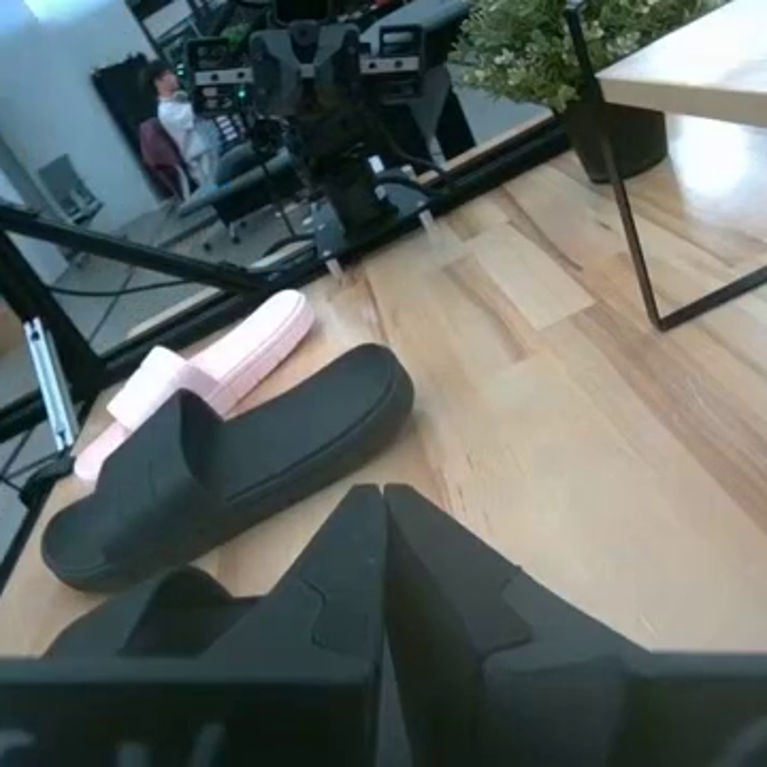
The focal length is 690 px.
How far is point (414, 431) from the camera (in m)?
0.42
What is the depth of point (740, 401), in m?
0.32
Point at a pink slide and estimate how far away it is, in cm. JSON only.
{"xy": [222, 373], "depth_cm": 59.1}
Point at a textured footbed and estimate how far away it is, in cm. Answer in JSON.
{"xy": [203, 476], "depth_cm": 41.4}
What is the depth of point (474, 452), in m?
0.38
